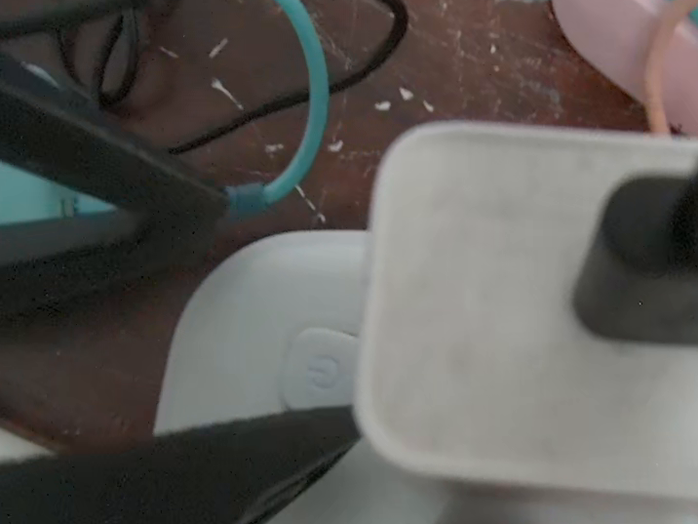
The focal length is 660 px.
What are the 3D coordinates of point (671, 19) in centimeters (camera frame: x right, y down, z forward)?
(6.1, -4.2, 12.2)

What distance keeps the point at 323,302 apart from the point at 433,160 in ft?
0.200

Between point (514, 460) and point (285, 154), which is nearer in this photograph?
point (514, 460)

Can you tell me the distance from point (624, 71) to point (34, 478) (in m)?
0.138

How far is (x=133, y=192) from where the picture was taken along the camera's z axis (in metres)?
0.110

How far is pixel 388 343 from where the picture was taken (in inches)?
2.33

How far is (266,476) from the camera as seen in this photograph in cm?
7.8

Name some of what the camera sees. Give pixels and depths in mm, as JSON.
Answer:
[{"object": "grubby white cube charger", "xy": [523, 399], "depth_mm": 55}, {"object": "power button", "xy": [318, 370], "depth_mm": 118}]

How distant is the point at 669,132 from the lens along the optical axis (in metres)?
0.149

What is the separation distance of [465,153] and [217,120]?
118mm

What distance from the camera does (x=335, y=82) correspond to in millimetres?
168

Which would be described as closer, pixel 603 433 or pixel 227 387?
pixel 603 433

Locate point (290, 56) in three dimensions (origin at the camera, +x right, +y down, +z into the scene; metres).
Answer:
(-0.012, -0.045, 0.174)

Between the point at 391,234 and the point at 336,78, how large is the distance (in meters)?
0.114

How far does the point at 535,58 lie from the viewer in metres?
0.162

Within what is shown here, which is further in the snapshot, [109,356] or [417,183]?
[109,356]

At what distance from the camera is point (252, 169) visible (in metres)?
0.167

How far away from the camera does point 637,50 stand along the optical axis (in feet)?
0.456
